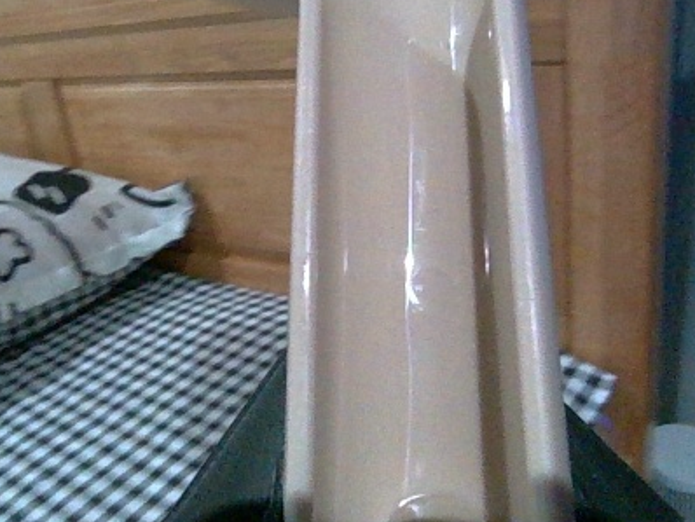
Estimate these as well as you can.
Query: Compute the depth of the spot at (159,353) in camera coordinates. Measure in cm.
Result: 64.0cm
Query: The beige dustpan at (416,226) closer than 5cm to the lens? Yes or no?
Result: No
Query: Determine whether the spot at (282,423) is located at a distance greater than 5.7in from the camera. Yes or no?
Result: No
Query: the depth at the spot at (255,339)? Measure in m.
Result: 0.645m
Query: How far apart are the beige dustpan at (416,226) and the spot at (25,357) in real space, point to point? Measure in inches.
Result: 25.7in
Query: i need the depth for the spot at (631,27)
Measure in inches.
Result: 18.8in
